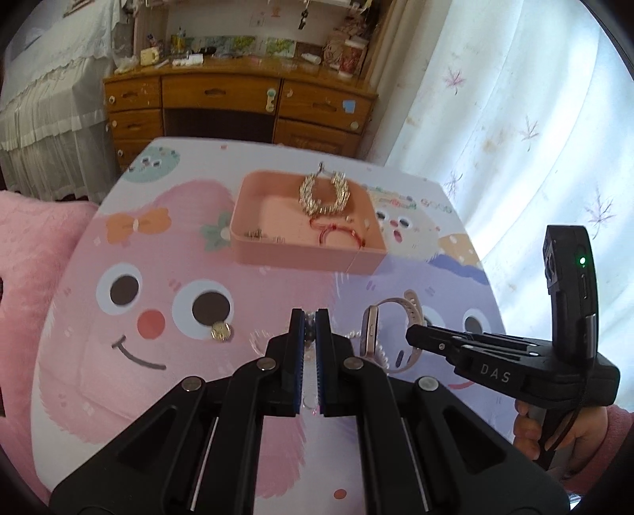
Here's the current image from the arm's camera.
The range offset of pixel [291, 213] beyond pixel [297, 435] is 169 millimetres.
In the depth comparison of pixel [317, 298] and pixel [389, 395], the closer one is pixel [389, 395].
The 3D distance between pixel [388, 51] and pixel [464, 313] comes to 955 millimetres.
The depth of pixel [281, 267] is 286 millimetres.
The direct distance between pixel [389, 395] and pixel [291, 213] works out to 303 millimetres.
